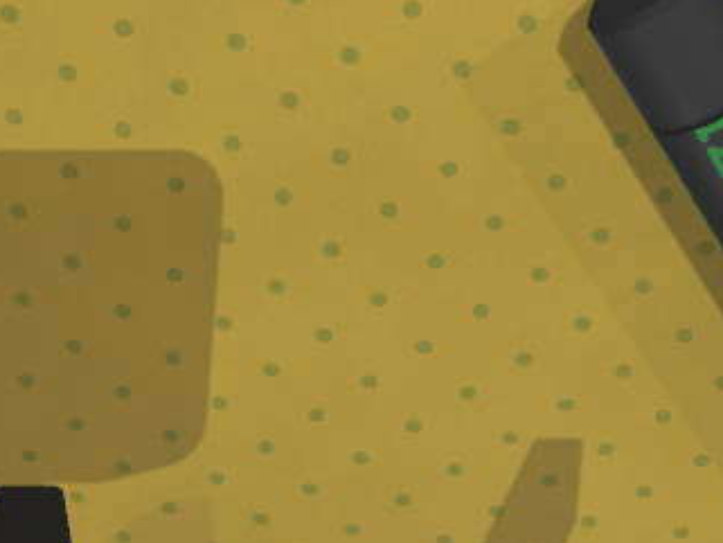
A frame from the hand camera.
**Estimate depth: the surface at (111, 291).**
About 0.183 m.

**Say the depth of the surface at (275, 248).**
About 0.177 m.

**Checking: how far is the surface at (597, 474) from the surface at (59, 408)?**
About 0.076 m.

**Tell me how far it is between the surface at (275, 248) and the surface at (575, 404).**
About 0.046 m.

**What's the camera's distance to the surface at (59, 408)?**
About 0.194 m.

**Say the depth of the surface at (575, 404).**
About 0.186 m.

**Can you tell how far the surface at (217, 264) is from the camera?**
About 0.179 m.

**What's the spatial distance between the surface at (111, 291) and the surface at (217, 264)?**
About 0.015 m.

